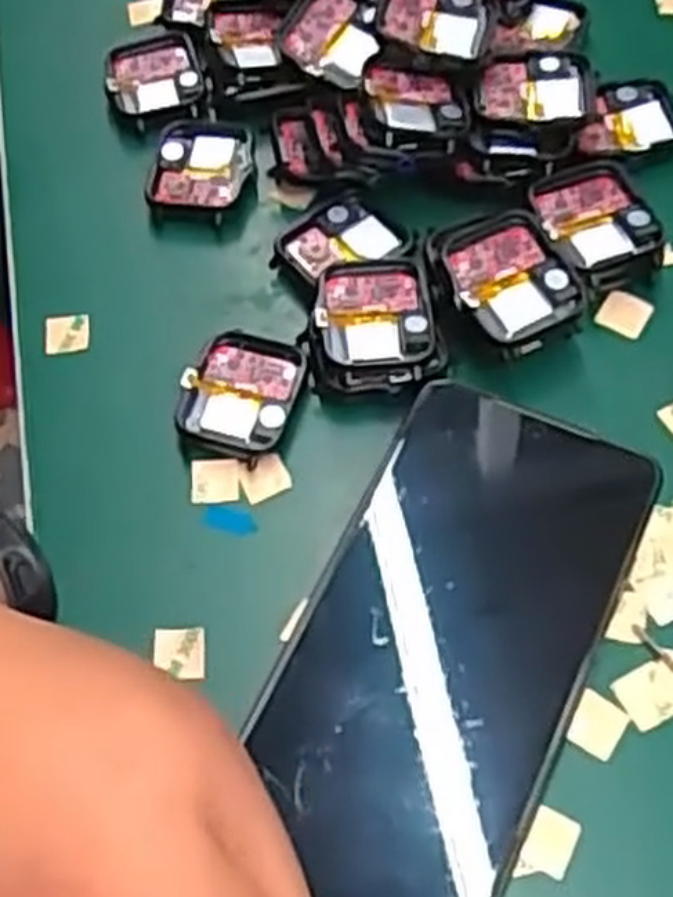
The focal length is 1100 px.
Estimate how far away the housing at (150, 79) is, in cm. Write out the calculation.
Edges: (103, 80), (208, 80)
Real size ~ 4.3 cm
Apparent size = 208 - 103 = 105 px
Depth = focal length * real size / apparent size = 1100 * 4.3 / 105 = 45.0 cm
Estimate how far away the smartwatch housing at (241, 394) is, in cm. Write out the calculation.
Edges: (179, 383), (304, 383)
Real size ~ 4.2 cm
Apparent size = 304 - 179 = 125 px
Depth = focal length * real size / apparent size = 1100 * 4.2 / 125 = 37.0 cm
